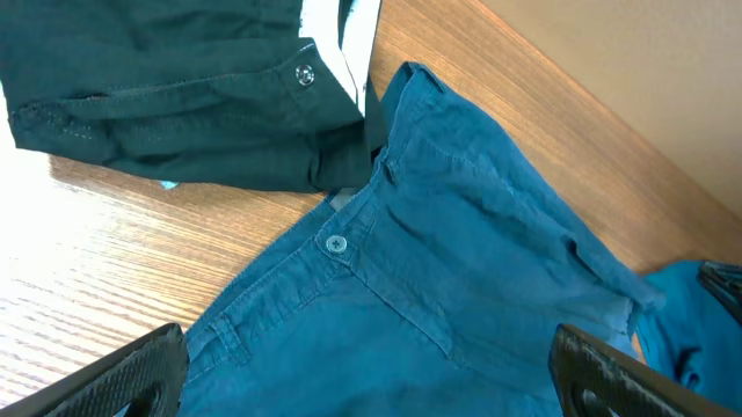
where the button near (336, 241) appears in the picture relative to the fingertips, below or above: above
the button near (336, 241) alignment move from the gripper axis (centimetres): left by 3.1; down by 10.1
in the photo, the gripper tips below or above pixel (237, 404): above
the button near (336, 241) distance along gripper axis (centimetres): 21.8
